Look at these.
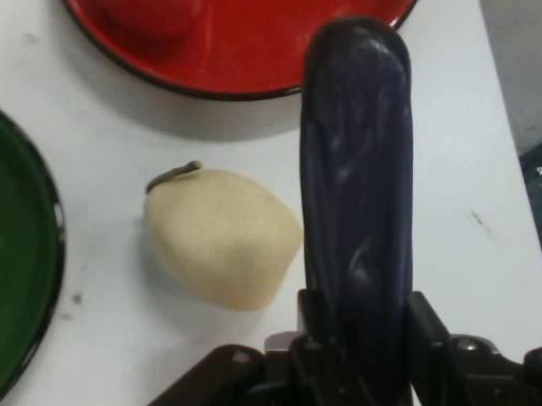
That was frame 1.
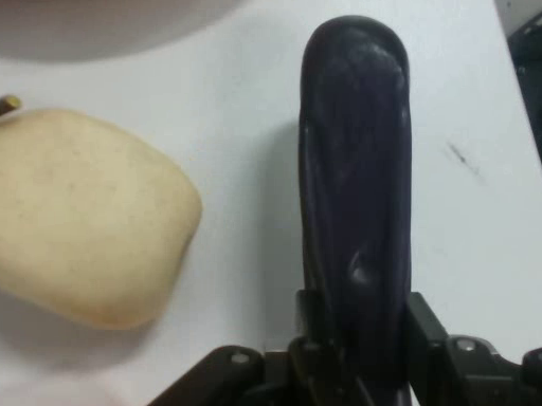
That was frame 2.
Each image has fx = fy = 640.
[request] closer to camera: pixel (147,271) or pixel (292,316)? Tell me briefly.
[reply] It looks like pixel (147,271) is nearer.
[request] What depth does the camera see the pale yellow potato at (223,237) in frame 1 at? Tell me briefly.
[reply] 32.0 cm, roughly.
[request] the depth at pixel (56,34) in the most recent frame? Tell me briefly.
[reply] Somewhere near 26.2 cm.
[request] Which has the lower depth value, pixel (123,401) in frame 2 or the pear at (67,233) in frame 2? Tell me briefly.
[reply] I'd say the pear at (67,233) in frame 2.
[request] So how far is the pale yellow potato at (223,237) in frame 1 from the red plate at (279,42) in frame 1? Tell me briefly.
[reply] 15.5 cm
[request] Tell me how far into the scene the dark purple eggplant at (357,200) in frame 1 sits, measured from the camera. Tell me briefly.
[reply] The camera is 17.2 cm from the dark purple eggplant at (357,200) in frame 1.
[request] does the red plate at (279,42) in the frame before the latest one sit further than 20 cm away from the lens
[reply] yes
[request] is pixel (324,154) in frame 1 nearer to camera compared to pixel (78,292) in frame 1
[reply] yes
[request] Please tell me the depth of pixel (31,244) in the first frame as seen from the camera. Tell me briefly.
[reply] The depth is 37.3 cm.
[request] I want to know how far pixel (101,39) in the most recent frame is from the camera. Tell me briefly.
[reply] Roughly 26.3 cm from the viewpoint.
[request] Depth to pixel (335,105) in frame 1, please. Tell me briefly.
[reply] The camera is 17.0 cm from pixel (335,105) in frame 1.
